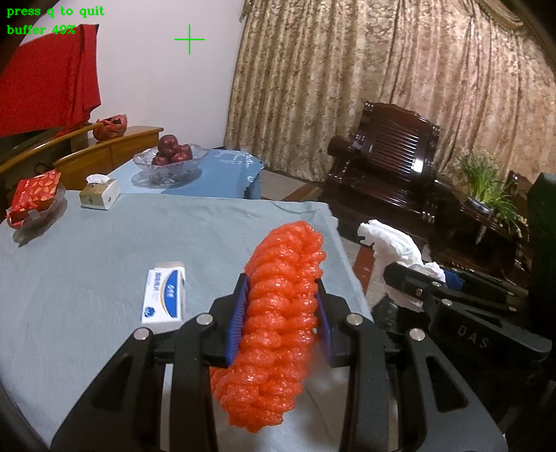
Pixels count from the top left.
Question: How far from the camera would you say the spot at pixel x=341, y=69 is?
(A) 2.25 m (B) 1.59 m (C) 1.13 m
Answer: B

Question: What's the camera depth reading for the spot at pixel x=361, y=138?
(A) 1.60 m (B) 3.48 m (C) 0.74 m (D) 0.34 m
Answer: A

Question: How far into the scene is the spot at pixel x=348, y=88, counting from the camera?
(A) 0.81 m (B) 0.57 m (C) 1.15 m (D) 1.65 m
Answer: D

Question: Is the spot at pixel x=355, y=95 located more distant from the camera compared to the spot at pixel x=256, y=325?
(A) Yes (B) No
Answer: A

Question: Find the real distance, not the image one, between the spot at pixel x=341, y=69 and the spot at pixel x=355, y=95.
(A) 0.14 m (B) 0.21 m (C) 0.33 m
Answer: C

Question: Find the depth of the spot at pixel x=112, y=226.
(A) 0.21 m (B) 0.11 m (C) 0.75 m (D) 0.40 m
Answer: D

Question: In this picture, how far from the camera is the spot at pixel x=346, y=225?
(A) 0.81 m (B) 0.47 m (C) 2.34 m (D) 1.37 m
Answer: D

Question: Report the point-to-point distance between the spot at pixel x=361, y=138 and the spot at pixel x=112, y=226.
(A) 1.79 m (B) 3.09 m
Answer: A

